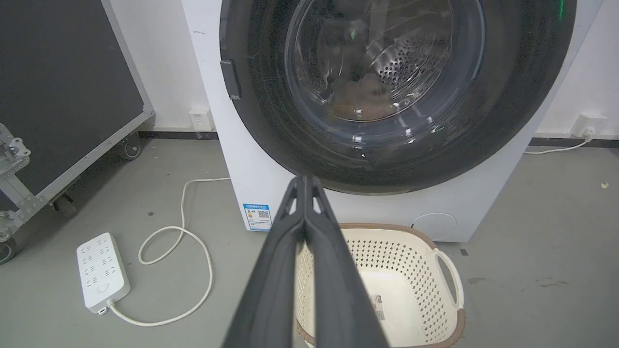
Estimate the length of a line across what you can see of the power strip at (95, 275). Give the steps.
True size ≈ 11.4 cm
Edge pixels: (80, 280), (124, 267)
Apparent size = √((124 − 80)² + (280 − 267)²) = 46 px
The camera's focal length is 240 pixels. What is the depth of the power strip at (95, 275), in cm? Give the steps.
Distance from the camera = focal length × true size ÷ apparent size = 240 × 11.4 ÷ 46 = 59.5 cm
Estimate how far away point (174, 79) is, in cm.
103.5
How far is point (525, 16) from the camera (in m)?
0.290
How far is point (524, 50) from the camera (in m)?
0.309
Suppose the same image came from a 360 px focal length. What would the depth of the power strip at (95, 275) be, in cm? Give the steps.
Distance from the camera = focal length × true size ÷ apparent size = 360 × 11.4 ÷ 46 = 89.2 cm
